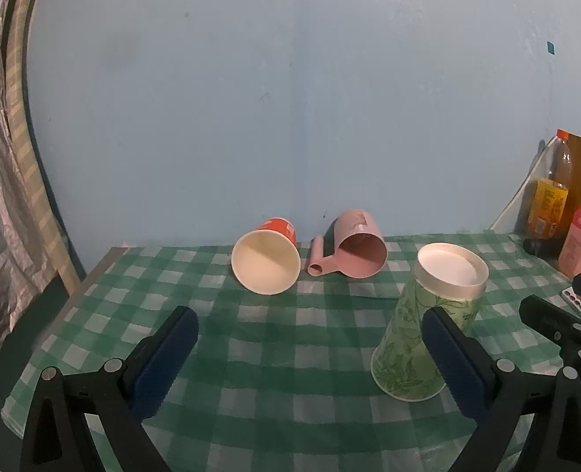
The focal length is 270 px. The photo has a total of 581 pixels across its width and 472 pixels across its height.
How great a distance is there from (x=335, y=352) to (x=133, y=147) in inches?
16.99

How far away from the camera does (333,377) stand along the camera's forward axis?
23.5 centimetres

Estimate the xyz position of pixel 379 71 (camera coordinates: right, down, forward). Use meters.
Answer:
(0.132, -0.253, 0.340)

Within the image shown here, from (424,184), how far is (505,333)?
28.9cm

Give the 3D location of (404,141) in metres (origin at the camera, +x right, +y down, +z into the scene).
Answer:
(0.186, -0.156, 0.394)

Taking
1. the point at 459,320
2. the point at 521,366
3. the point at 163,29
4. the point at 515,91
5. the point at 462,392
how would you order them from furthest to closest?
the point at 515,91 > the point at 163,29 > the point at 521,366 > the point at 459,320 > the point at 462,392

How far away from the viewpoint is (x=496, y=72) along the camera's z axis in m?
0.321

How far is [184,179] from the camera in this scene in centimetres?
41.3

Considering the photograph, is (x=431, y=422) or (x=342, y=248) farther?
(x=342, y=248)

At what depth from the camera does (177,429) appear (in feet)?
0.574

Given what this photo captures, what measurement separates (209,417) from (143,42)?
508 millimetres

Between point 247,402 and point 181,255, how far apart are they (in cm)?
28.7

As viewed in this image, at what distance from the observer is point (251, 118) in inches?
14.73

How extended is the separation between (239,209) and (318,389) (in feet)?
1.009

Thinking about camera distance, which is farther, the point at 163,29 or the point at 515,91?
the point at 515,91

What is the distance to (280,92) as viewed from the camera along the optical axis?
35.7 centimetres

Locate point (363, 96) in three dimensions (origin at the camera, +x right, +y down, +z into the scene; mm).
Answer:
(109, -212, 361)

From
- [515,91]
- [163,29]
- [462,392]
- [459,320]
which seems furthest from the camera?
[515,91]

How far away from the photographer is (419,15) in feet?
0.940

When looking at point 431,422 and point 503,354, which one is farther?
point 503,354

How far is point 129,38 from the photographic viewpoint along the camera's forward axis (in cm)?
29.4

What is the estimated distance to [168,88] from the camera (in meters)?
0.343

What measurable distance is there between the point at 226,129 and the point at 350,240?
0.868 ft
